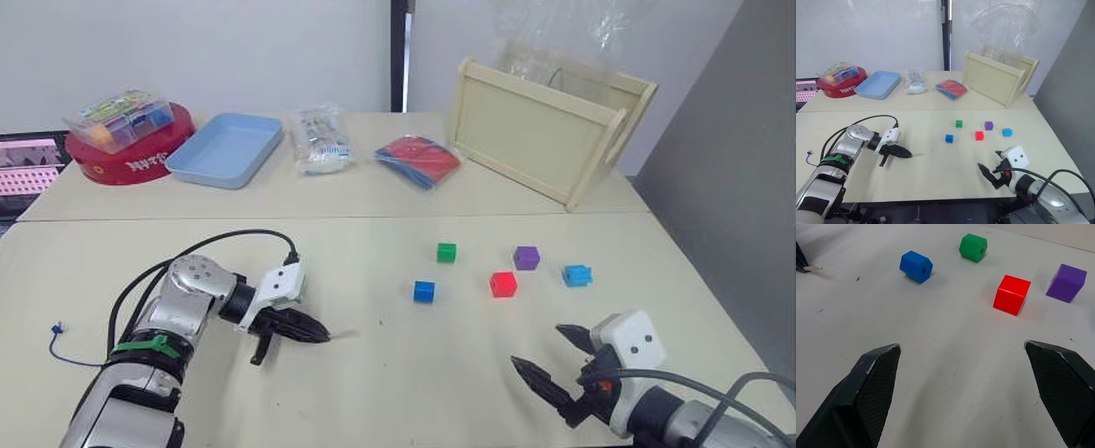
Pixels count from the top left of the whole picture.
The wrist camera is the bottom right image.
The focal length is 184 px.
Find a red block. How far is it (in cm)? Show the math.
Position in the image: (1012, 294)
Edge pixels: (1004, 312), (1017, 278)
Size in pixels = sqrt((1017 - 1004)**2 + (312 - 278)**2) = 36 px
Real size ~ 3.8 cm
Distance from the camera = focal length * real size / size in pixels = 184 * 3.8 / 36 = 19.4 cm
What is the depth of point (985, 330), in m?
0.191
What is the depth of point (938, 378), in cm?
16.0
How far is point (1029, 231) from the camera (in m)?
0.330
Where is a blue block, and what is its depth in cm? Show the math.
Position in the image: (916, 266)
Edge pixels: (901, 257), (930, 275)
Size in pixels = sqrt((930 - 901)**2 + (275 - 257)**2) = 34 px
Real size ~ 4.1 cm
Distance from the camera = focal length * real size / size in pixels = 184 * 4.1 / 34 = 22.2 cm
